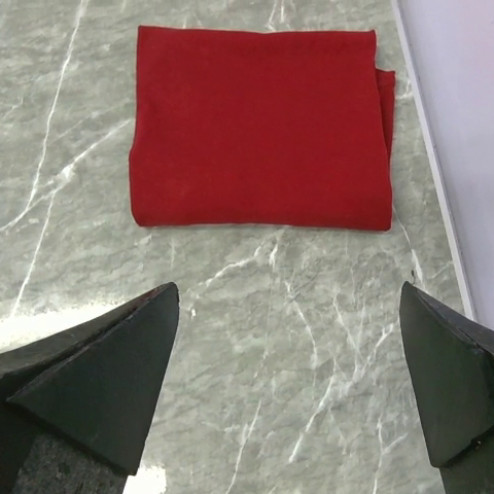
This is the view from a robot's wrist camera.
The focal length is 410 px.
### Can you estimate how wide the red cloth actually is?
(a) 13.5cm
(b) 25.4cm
b

